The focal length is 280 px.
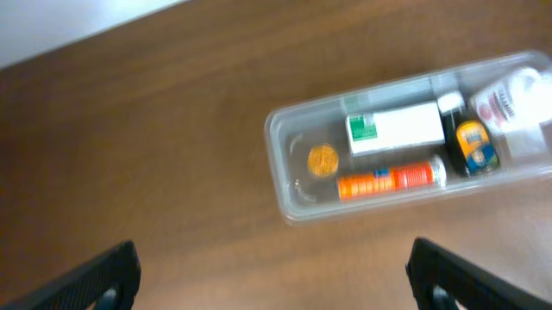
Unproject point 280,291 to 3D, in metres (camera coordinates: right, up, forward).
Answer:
(0.005, -0.193, 0.396)

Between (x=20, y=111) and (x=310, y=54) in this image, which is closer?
(x=310, y=54)

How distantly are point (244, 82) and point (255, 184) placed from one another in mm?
167

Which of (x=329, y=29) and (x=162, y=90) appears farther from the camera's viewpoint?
(x=162, y=90)

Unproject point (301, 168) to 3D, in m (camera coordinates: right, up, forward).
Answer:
(0.036, -0.019, 0.417)

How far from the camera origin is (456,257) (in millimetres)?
77

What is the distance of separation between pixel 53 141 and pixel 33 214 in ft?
0.42

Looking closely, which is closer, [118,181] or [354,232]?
[354,232]

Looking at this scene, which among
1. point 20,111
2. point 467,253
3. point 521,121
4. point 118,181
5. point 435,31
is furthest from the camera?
point 20,111

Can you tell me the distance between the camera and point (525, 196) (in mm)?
368

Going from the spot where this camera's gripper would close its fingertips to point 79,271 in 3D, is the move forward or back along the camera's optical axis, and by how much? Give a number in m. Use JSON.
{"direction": "back", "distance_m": 0.024}

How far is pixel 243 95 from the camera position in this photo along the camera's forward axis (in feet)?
1.48

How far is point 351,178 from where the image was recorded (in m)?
0.38

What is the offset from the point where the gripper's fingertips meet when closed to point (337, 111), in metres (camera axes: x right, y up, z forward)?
(0.080, 0.092, 0.272)

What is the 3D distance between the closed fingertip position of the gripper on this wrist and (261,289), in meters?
0.34

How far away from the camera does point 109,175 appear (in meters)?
0.47

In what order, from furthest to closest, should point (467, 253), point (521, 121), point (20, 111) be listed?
1. point (20, 111)
2. point (467, 253)
3. point (521, 121)

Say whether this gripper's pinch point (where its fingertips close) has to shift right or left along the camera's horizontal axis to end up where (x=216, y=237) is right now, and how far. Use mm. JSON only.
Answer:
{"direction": "left", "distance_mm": 90}

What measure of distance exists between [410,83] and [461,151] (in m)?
0.12

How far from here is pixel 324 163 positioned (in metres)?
0.36

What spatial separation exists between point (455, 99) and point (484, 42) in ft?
0.39

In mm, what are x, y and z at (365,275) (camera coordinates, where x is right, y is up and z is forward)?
(120, -164, 383)

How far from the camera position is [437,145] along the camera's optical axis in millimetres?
391

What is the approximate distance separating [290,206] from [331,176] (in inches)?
3.72

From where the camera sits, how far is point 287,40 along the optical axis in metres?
0.45

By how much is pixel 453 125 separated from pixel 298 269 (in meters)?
0.29

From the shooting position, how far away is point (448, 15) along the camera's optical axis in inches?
16.47
